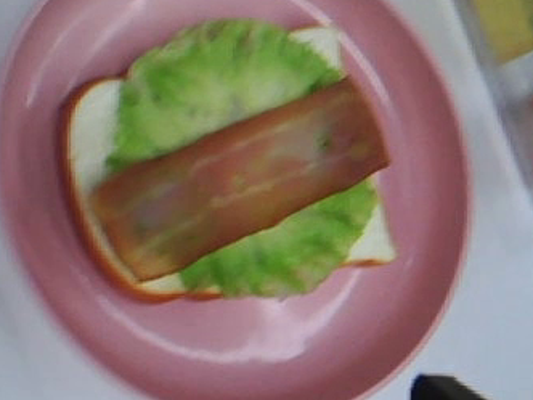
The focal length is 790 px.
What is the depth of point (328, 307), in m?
0.349
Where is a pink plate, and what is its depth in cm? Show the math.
Location: (244, 359)
Opposite edges: (70, 334), (393, 11)
Apparent size = sqrt((393 - 70)**2 + (334 - 11)**2) = 457 px
Actual size ~ 19.3 cm
Distance from the camera = focal length * actual size / apparent size = 790 * 19.3 / 457 = 33.4 cm
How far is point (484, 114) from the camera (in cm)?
39.5
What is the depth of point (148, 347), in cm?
32.0
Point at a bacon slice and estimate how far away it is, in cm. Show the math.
Location: (177, 206)
Opposite edges: (108, 240), (372, 114)
Apparent size = sqrt((372 - 108)**2 + (240 - 114)**2) = 293 px
Actual size ~ 12.0 cm
Distance from the camera = focal length * actual size / apparent size = 790 * 12.0 / 293 = 32.4 cm
